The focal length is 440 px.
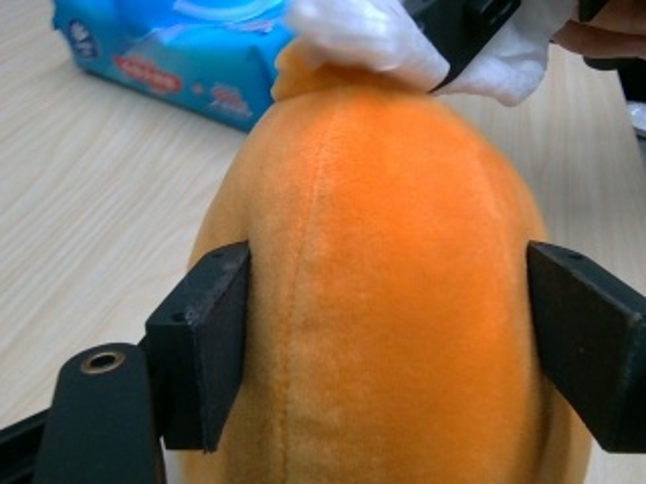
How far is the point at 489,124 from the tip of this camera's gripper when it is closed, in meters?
0.23

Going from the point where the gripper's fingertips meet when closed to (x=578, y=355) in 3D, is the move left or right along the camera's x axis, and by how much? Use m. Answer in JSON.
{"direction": "right", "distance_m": 0.028}

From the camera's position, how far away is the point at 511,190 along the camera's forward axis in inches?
3.88

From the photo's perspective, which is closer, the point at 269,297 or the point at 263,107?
the point at 269,297

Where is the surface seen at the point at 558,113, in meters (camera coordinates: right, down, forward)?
(0.169, -0.092, 0.304)

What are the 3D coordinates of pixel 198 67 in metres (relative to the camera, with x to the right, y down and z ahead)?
(-0.075, -0.105, 0.269)

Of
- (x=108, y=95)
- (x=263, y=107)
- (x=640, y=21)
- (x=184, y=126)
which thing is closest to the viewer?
(x=640, y=21)

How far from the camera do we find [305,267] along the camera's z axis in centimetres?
7.6

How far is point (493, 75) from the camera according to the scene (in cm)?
11.7

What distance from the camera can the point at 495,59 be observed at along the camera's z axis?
0.12 meters

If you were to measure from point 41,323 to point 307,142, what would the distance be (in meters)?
0.18

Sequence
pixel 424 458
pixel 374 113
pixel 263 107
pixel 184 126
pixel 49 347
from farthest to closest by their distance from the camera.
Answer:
pixel 184 126
pixel 263 107
pixel 49 347
pixel 374 113
pixel 424 458

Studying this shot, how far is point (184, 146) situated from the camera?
0.29 meters

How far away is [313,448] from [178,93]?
279mm

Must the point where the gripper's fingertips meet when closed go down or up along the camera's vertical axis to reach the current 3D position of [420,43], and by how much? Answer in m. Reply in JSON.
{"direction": "up", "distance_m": 0.053}

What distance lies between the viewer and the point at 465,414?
0.230ft

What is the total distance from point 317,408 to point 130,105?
0.31m

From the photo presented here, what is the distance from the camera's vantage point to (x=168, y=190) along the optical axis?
0.26 metres

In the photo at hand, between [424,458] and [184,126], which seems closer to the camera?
[424,458]

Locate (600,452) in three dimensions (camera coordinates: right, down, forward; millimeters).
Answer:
(102, 77, 153)

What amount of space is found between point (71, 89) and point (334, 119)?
1.066 feet

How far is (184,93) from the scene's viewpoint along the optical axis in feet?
0.96

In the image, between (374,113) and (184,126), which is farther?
(184,126)

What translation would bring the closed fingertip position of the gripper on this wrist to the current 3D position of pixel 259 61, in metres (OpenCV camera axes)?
(-0.052, -0.109, 0.135)

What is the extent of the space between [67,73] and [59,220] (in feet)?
0.56

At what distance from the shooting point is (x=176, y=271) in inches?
8.67

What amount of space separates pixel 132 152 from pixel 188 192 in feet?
0.19
